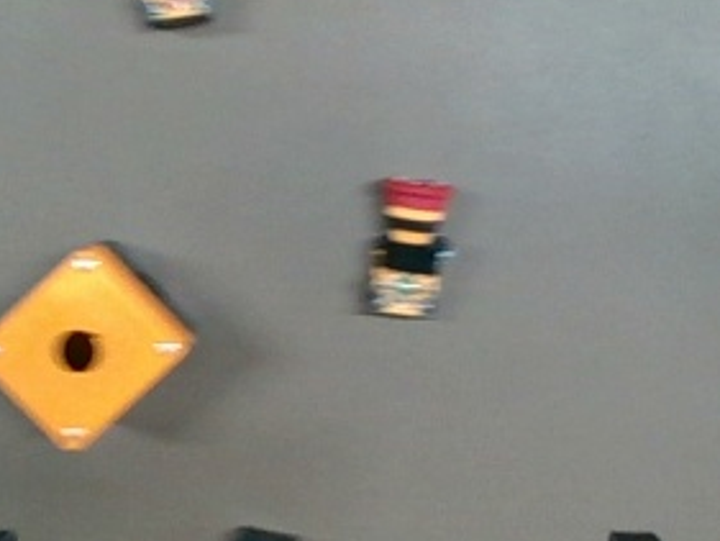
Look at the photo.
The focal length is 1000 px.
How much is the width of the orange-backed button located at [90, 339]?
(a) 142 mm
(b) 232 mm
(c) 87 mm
(c)
